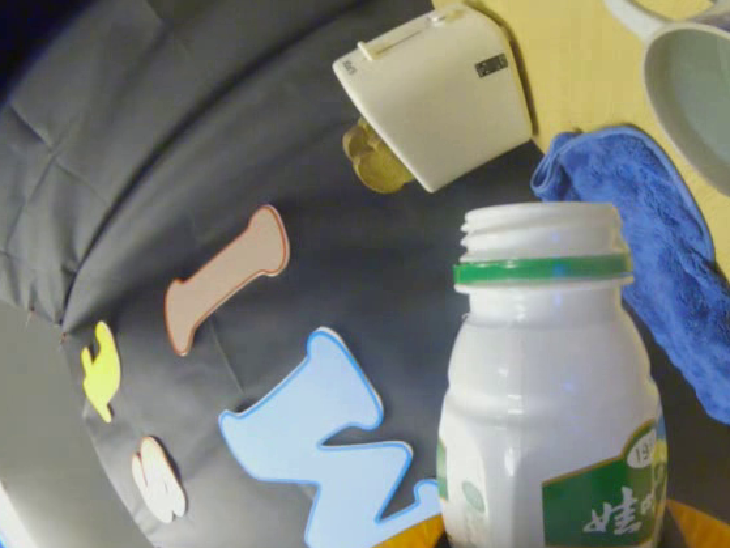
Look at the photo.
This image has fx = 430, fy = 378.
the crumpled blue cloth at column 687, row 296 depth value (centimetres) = 27.5
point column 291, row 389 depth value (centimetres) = 62.9
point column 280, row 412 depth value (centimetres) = 63.7
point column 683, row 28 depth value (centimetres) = 6.9
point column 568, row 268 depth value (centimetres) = 7.5
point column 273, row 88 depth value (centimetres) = 77.9
